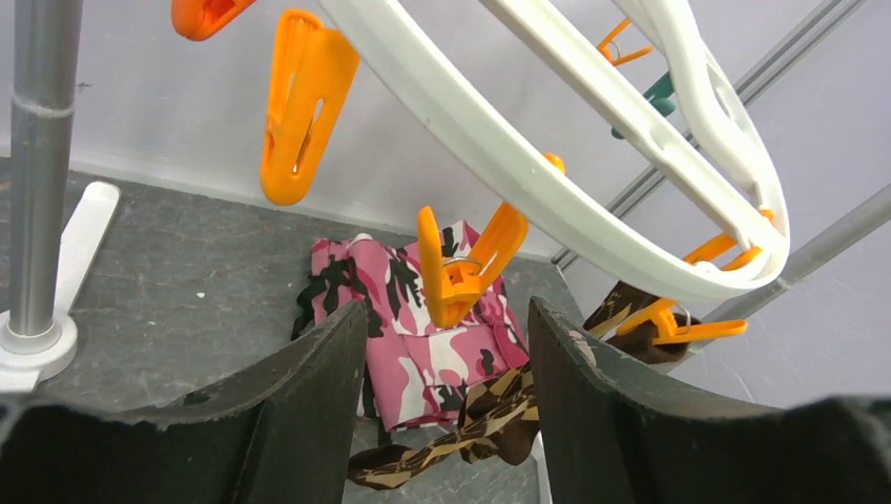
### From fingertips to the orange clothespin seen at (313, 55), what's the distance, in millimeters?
85 millimeters

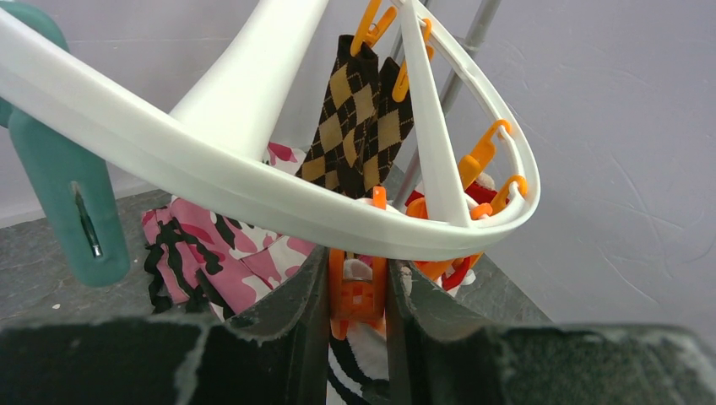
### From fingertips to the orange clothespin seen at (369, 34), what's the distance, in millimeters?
275 millimeters

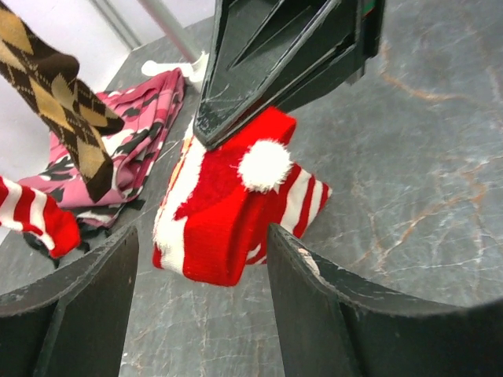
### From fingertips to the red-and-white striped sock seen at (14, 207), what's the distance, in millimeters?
160 millimeters

